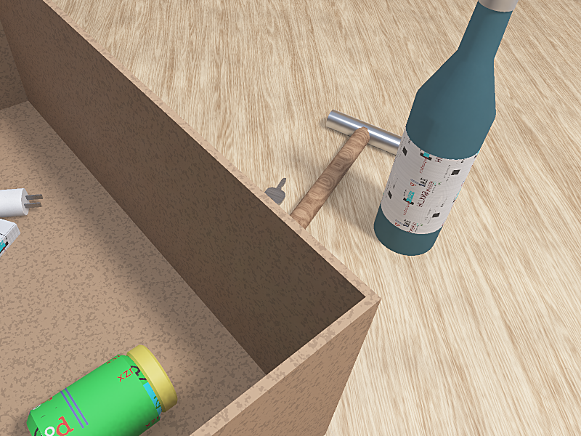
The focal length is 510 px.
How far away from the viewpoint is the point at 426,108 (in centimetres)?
46.5

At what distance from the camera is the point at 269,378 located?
9.80 inches

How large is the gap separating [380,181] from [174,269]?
0.966ft

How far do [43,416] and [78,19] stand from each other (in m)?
0.721

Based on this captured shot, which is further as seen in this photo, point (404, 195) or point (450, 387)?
point (404, 195)

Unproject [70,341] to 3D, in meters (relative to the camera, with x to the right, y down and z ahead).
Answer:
(-0.208, 0.117, 0.482)

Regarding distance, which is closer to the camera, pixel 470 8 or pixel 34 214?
pixel 34 214

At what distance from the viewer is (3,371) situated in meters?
0.457

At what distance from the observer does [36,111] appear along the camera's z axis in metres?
0.698

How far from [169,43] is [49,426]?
655 mm

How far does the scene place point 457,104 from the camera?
44.7 centimetres

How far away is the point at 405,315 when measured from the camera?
540 millimetres

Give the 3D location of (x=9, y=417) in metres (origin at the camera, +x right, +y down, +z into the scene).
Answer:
(-0.239, 0.169, 0.432)

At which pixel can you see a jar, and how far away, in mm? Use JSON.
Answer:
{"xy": [108, 400], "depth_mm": 386}

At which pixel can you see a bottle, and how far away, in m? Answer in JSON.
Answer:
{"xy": [443, 136], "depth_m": 0.465}

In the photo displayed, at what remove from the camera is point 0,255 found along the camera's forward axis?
1.760 ft

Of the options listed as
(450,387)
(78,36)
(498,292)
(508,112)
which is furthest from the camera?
(508,112)

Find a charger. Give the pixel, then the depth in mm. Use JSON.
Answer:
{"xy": [17, 202], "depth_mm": 556}

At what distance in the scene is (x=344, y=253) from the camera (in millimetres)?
587

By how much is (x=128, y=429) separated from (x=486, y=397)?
1.069 ft

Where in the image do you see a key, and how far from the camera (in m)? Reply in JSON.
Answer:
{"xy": [277, 192], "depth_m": 0.637}
